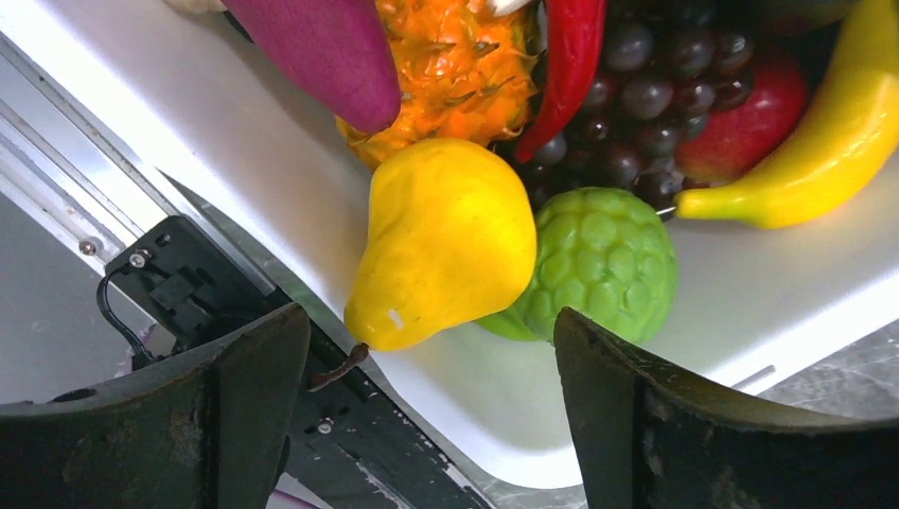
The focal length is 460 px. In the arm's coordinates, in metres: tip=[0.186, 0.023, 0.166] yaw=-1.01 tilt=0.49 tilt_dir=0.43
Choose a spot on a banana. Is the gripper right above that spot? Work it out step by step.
Banana: pixel (831, 156)
Spot straight below the gripper: (429, 311)
Error right in the image: about 0.175 m
Error up in the image: about 0.039 m
Image right, in the arm's axes = (cos(yaw), sin(yaw)) = (cos(-1.01), sin(-1.01)) = (0.532, -0.847)
Image up, in the arm's axes = (-sin(yaw), cos(yaw)) = (0.847, 0.532)
Move = error right * image right + error up * image up = 0.175 * (0.532, -0.847) + 0.039 * (0.847, 0.532) = (0.126, -0.127) m
New position = tip + move = (0.186, 0.023) + (0.126, -0.127) = (0.312, -0.104) m
Length of the move = sqrt(0.126^2 + (-0.127)^2) = 0.179 m
Lined up (within 0.02 m)? 0.179 >= 0.02, so no
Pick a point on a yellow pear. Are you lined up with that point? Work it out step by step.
Yellow pear: pixel (444, 270)
Spot straight below the gripper: (429, 311)
Error right in the image: about 0.005 m
Error up in the image: about 0.012 m
Image right, in the arm's axes = (cos(yaw), sin(yaw)) = (cos(-1.01), sin(-1.01)) = (0.532, -0.847)
Image up, in the arm's axes = (-sin(yaw), cos(yaw)) = (0.847, 0.532)
Move = error right * image right + error up * image up = 0.005 * (0.532, -0.847) + 0.012 * (0.847, 0.532) = (0.013, 0.002) m
New position = tip + move = (0.186, 0.023) + (0.013, 0.002) = (0.199, 0.025) m
Length of the move = sqrt(0.013^2 + 0.002^2) = 0.013 m
Lined up (within 0.02 m)? 0.013 < 0.02, so yes
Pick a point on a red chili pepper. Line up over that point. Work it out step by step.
Red chili pepper: pixel (573, 39)
Spot straight below the gripper: (429, 311)
Error right in the image: about 0.054 m
Error up in the image: about 0.083 m
Image right, in the arm's axes = (cos(yaw), sin(yaw)) = (cos(-1.01), sin(-1.01)) = (0.532, -0.847)
Image up, in the arm's axes = (-sin(yaw), cos(yaw)) = (0.847, 0.532)
Move = error right * image right + error up * image up = 0.054 * (0.532, -0.847) + 0.083 * (0.847, 0.532) = (0.099, -0.002) m
New position = tip + move = (0.186, 0.023) + (0.099, -0.002) = (0.285, 0.021) m
Length of the move = sqrt(0.099^2 + (-0.002)^2) = 0.099 m
Already lined up (within 0.02 m)? 0.099 >= 0.02, so no
